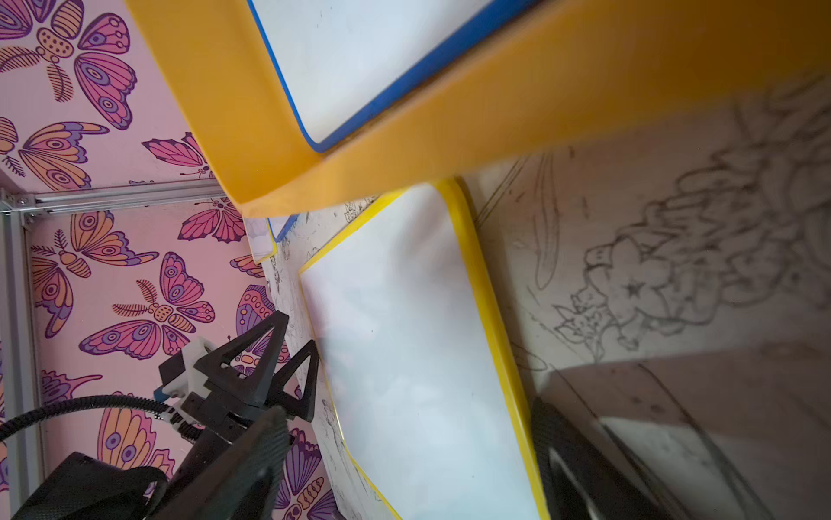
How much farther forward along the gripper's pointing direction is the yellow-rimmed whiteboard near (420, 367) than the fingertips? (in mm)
49 millimeters.

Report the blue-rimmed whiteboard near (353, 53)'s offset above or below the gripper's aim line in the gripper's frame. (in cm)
10.5 centimeters up.

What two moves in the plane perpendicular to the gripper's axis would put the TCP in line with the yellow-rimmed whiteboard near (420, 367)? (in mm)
5 millimeters to the right, 29 millimeters down.

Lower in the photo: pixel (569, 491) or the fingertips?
Pixel (569, 491).

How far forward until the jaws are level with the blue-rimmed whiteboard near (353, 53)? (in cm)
9.0 centimeters.

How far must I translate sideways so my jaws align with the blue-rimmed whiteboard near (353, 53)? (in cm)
2.6 centimeters to the left.

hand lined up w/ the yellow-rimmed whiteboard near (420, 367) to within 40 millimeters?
Yes.

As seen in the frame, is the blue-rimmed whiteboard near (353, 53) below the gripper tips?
No.

